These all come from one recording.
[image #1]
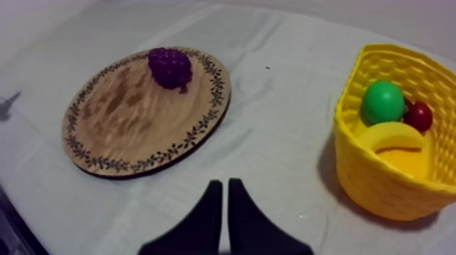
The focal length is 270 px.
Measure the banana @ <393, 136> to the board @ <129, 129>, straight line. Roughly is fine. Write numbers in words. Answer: fifteen inches
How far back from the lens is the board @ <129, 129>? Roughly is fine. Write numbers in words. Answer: fifteen inches
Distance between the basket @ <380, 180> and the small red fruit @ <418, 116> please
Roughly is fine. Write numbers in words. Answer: seven inches
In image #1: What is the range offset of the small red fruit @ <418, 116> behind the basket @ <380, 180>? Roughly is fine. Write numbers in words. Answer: four inches
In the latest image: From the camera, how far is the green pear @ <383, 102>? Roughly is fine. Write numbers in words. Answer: twelve inches
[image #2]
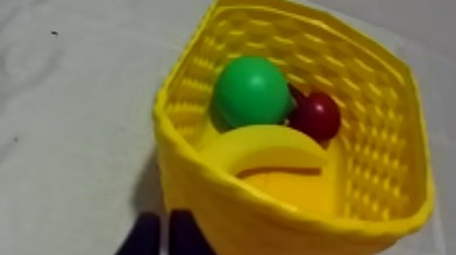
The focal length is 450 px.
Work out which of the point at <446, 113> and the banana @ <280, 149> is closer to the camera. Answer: the banana @ <280, 149>
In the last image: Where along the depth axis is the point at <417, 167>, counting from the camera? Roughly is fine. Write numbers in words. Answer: eleven inches
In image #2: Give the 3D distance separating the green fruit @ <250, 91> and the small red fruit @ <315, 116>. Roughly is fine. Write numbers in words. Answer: three inches
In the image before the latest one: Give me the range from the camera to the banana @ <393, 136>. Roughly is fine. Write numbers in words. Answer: twelve inches
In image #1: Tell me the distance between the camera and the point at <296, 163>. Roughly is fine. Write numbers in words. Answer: thirteen inches
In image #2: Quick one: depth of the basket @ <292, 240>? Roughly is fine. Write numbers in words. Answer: nine inches
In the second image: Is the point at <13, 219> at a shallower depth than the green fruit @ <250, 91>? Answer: yes
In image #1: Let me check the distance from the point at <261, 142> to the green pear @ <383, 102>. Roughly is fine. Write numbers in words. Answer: seven inches
